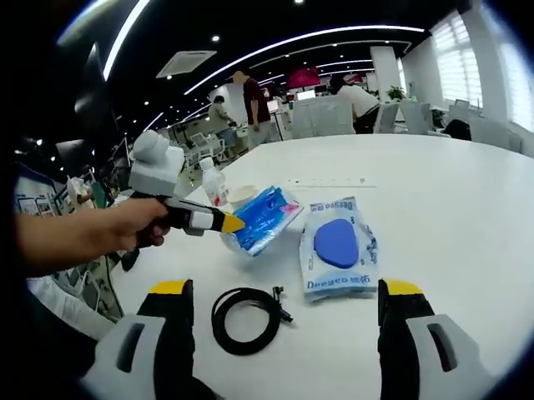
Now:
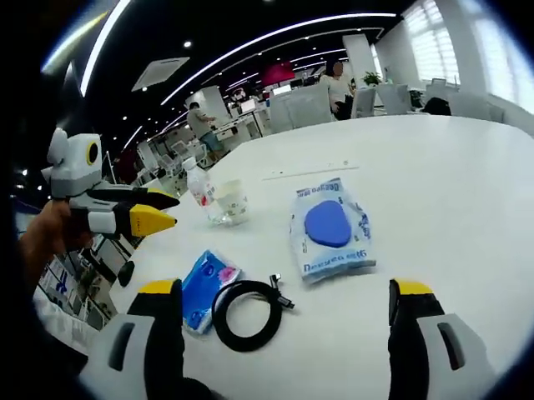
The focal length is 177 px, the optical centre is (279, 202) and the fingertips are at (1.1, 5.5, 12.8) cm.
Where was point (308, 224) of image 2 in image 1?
[317, 241]
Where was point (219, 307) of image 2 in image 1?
[218, 311]
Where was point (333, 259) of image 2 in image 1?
[337, 280]
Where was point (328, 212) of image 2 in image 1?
[338, 230]
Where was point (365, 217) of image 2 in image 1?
[375, 241]
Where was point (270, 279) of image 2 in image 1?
[273, 290]
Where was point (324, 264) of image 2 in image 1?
[328, 284]
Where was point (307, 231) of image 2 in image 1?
[315, 247]
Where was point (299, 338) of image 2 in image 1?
[296, 349]
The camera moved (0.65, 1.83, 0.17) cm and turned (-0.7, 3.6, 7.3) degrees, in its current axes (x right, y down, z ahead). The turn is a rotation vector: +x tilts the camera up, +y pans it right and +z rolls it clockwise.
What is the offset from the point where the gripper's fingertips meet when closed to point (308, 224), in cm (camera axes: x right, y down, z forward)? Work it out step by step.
In image 1: (317, 241)
Lens distortion: small
Without the rotation = (317, 241) rotated by (0.7, -3.6, -7.3) degrees = (310, 234)
Parallax in y = 234 - 224 = 10 px
Pixels from centre = 234 - 202 = 32 px
Depth = (focal length × move down - pixels from centre × move ahead) / parallax = (177 × 1.83 - 32 × 0.17) / 10 = (323.91 - 5.44) / 10 = 318.47 / 10 = 31.8 cm
Right of the camera = (x - centre x) × depth / focal length = (308 - 279) × 31.8 / 177 = 5.2 cm
Down from the camera = (y - centre y) × depth / focal length = (224 - 202) × 31.8 / 177 = 4.0 cm
From the fingertips = (right, down, depth) - fingertips = (5.2, 4.0, 31.8) - (1.1, 5.5, 12.8) = (4.1, -1.5, 19.0) cm
Would closing now pinch that exact spot? no
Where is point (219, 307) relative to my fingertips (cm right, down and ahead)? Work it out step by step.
In image 1: (218, 311)
Lens distortion: too large to triangulate
Depth ≈ 22.8 cm
Right of the camera ≈ -9.5 cm
Down from the camera ≈ 16.5 cm
From the fingertips = (right, down, depth) - fingertips = (-9.5, 16.5, 22.8) - (1.1, 5.5, 12.8) = (-10.6, 11.0, 10.0) cm
Would closing now pinch that exact spot? no
